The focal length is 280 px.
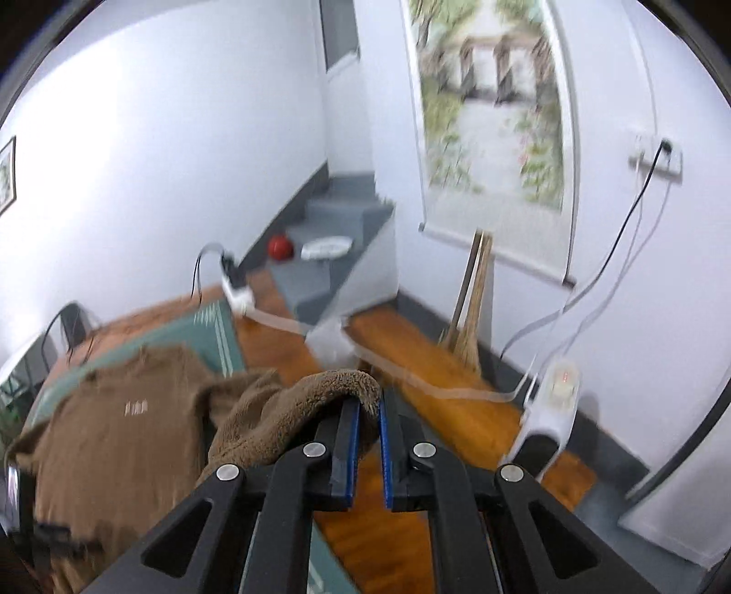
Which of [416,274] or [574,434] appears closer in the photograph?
[574,434]

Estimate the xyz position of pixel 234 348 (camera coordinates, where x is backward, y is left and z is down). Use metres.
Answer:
(-0.497, 0.263, 0.052)

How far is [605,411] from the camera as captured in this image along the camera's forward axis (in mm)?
710

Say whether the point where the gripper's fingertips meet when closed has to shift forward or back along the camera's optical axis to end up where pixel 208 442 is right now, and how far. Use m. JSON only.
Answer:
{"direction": "forward", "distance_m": 0.176}

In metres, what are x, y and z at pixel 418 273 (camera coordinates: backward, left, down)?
(-1.493, -0.258, -0.264)

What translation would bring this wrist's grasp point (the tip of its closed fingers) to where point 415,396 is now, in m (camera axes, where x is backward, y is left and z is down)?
(-0.630, -0.124, 0.172)

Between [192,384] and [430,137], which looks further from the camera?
[430,137]

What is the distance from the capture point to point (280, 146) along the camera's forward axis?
5.876ft

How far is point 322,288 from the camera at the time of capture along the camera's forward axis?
1543 millimetres

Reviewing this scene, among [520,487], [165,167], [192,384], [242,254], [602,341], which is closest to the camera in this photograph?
[520,487]

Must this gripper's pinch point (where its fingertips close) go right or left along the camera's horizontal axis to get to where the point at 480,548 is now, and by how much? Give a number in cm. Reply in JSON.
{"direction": "right", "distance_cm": 2.2}

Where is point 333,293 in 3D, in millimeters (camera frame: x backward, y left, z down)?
(-1552, 209, -158)

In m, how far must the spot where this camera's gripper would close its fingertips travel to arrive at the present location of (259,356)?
0.402

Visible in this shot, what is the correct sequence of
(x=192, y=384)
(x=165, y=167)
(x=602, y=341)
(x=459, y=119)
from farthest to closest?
(x=165, y=167) → (x=459, y=119) → (x=602, y=341) → (x=192, y=384)

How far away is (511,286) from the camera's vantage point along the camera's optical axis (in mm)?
984

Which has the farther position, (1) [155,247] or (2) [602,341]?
(1) [155,247]

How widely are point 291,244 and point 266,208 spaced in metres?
0.371

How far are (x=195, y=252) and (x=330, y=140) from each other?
137.4 centimetres

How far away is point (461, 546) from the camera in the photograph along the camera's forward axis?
0.139 ft

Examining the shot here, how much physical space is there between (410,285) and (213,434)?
4.657 feet

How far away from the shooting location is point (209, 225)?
1.762m

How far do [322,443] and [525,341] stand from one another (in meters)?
1.116

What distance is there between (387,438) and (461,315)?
1088mm

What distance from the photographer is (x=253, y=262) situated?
208.3 centimetres

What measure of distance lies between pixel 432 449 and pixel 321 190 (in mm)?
2393

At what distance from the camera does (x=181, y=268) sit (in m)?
1.760

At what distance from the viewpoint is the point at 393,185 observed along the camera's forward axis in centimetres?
141.0
